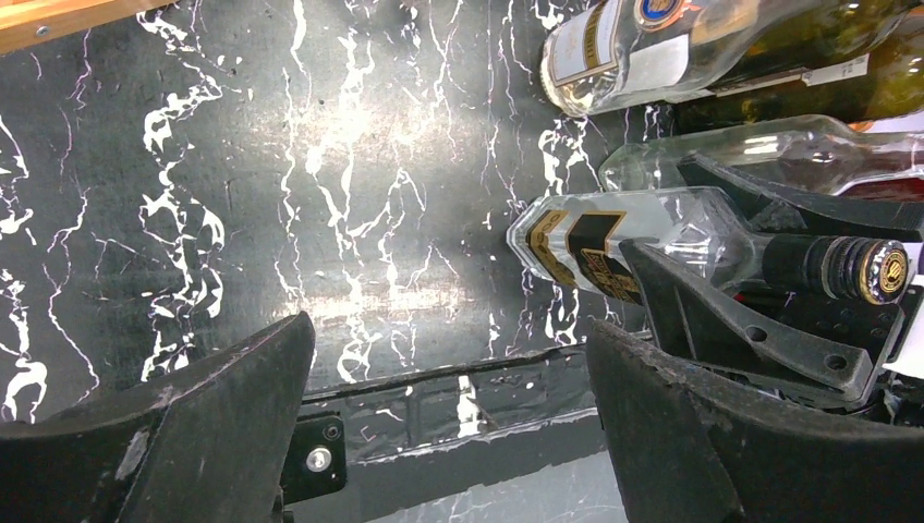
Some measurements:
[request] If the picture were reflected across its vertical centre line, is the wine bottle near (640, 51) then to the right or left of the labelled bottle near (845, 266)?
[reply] right
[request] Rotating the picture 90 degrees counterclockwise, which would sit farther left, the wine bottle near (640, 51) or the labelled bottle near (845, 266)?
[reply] the wine bottle
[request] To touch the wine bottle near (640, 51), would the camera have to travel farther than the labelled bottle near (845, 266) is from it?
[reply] yes
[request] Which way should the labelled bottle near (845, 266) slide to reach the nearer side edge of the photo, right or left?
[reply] right
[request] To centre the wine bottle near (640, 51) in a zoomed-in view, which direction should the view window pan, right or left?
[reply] right
